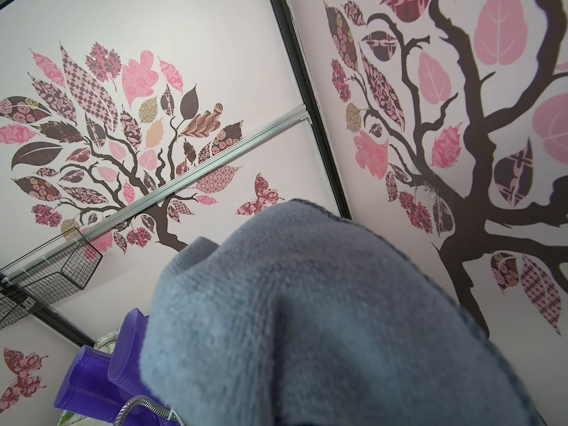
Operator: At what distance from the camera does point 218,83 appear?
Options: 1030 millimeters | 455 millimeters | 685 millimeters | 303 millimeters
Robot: 685 millimeters
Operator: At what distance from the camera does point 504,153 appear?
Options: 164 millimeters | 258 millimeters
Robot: 258 millimeters
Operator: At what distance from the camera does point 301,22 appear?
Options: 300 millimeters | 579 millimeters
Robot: 579 millimeters
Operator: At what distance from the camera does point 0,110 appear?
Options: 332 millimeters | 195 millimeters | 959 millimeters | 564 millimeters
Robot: 564 millimeters
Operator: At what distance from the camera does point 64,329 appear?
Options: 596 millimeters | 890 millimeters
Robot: 890 millimeters
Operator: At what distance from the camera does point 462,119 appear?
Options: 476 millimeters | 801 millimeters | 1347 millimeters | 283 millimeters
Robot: 283 millimeters
